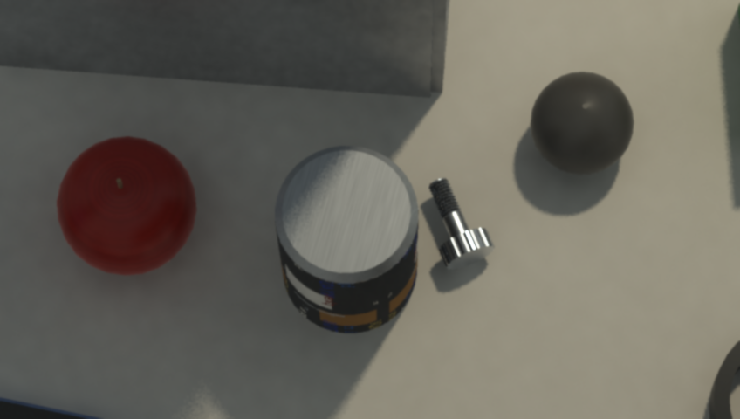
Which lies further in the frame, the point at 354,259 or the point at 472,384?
the point at 472,384

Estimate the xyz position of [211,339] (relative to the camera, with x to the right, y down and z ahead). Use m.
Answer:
(-0.087, 0.071, 1.504)

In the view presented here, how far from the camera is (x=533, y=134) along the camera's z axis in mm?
1503

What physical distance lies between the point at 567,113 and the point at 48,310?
0.998ft

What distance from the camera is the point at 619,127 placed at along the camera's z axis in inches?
58.57

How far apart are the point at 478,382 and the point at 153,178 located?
0.687ft

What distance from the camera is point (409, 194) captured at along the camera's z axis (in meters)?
1.413

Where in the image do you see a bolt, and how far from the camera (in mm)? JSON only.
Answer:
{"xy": [458, 230], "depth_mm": 1500}

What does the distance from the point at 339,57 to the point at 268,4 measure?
0.258 ft

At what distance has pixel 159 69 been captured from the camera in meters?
1.537

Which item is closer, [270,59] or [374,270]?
[374,270]

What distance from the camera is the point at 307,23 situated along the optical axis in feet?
4.754

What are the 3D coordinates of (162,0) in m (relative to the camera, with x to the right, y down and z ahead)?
(-0.108, -0.109, 1.435)

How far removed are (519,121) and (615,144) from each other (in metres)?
0.072

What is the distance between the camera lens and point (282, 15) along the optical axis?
1.441 meters

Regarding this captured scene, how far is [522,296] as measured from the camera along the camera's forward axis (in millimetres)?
1510

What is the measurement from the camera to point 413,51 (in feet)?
4.847
